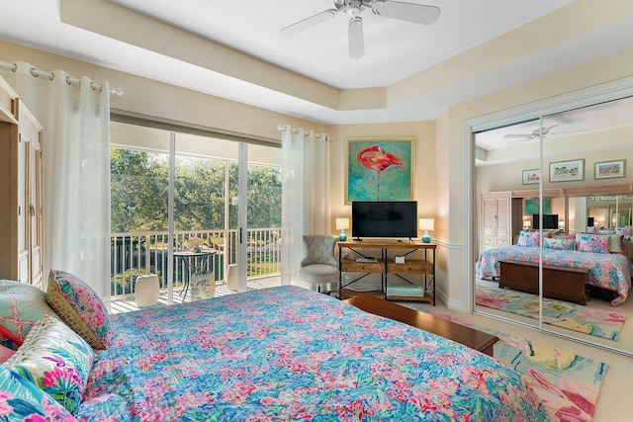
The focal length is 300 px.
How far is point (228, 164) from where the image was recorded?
3996 millimetres

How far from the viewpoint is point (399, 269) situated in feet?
13.1

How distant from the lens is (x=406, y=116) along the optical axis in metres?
4.26

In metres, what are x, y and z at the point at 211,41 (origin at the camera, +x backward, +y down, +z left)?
(-2.91, -1.64, 1.02)

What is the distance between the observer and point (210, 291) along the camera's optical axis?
398 cm

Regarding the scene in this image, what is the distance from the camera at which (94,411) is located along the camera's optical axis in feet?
3.13

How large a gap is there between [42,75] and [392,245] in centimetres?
393

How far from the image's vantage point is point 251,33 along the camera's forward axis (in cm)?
277

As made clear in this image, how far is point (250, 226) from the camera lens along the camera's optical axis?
161 inches

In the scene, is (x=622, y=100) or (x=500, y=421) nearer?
(x=500, y=421)

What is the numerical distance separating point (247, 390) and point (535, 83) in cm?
377

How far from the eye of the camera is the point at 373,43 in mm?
2945

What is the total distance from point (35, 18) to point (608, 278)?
524 centimetres

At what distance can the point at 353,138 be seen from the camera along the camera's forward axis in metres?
4.64

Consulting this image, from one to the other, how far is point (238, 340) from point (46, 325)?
76 cm

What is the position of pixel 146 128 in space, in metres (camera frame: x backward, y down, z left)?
(-3.29, -0.89, 1.85)

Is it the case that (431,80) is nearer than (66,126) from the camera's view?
No

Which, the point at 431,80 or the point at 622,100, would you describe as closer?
the point at 622,100

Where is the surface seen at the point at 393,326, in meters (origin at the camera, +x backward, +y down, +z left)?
(-1.69, 0.65, -0.43)

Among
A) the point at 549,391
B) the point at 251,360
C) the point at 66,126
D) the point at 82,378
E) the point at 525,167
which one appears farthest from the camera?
the point at 525,167

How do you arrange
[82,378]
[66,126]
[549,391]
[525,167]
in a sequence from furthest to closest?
[525,167] > [66,126] > [549,391] > [82,378]

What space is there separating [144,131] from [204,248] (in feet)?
5.59

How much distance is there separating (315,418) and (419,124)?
4338 mm
